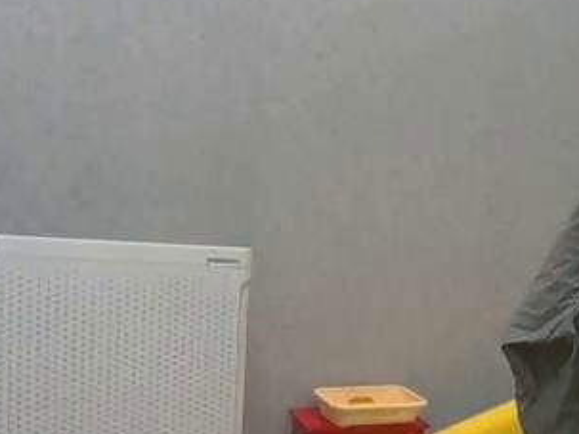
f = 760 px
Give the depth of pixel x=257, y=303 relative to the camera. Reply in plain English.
The camera is 2.15 meters from pixel x=257, y=303.
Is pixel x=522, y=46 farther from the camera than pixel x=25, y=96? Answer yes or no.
Yes
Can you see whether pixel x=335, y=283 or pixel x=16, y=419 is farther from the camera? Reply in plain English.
Looks like pixel x=335, y=283.
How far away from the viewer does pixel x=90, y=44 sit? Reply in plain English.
Pixel x=90, y=44 sits about 2.05 meters away.
